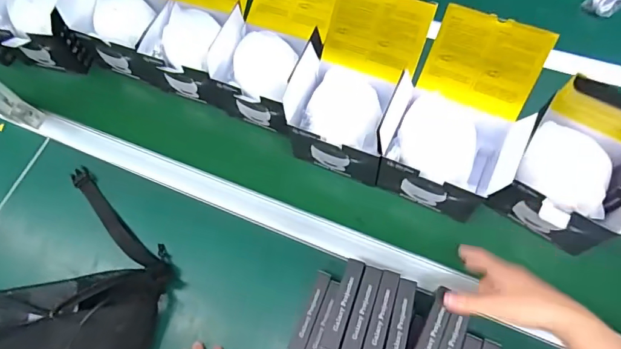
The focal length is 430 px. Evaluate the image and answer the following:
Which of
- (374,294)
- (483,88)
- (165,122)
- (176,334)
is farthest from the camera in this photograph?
(165,122)

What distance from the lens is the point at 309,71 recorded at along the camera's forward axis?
0.66m

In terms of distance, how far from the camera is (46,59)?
2.564ft

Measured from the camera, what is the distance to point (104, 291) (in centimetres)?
62.9

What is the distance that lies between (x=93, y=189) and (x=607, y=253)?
32.60 inches

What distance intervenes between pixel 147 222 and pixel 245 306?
22.2 centimetres

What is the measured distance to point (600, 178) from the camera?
0.60 metres

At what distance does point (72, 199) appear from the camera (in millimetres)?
740

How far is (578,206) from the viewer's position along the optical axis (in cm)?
60.0

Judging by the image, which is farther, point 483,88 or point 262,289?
point 262,289

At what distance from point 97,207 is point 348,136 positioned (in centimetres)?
43.5

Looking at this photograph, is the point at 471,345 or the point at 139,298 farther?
the point at 139,298

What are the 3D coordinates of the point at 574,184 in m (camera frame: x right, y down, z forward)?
(0.351, 0.012, 0.600)

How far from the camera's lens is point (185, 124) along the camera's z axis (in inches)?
37.03

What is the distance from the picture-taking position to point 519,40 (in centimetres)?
57.9

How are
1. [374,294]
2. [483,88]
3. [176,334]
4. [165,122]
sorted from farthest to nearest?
[165,122] → [176,334] → [483,88] → [374,294]

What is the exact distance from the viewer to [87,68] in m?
0.81

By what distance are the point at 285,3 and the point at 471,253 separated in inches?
18.33

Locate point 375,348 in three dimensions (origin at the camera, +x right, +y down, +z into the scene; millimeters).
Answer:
(75, 203, 524)

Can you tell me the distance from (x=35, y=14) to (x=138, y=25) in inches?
7.51

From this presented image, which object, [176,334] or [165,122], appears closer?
[176,334]

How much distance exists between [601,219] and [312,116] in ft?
1.37

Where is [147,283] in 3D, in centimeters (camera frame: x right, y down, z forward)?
(-24.4, 16.1, 63.8)
